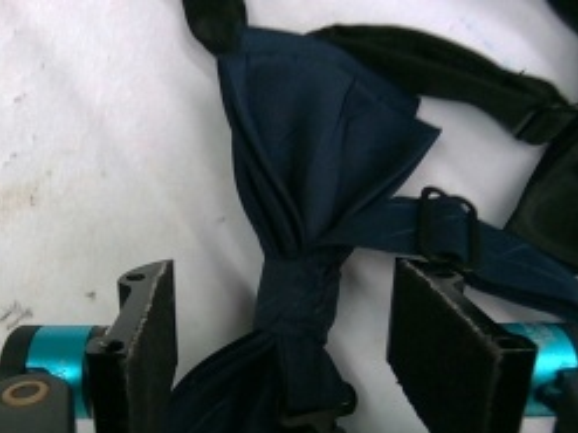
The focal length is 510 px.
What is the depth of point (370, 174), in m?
0.096
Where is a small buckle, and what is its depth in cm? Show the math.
Pixel: (441, 256)
Edges: (417, 229), (478, 229)
Size in the image = 478 − 417 = 61 px
True size ≈ 1.1 cm
Distance from the camera = focal length × true size ÷ size in the image = 510 × 1.1 ÷ 61 = 9.2 cm
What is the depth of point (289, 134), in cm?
9.6
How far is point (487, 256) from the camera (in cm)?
8.9
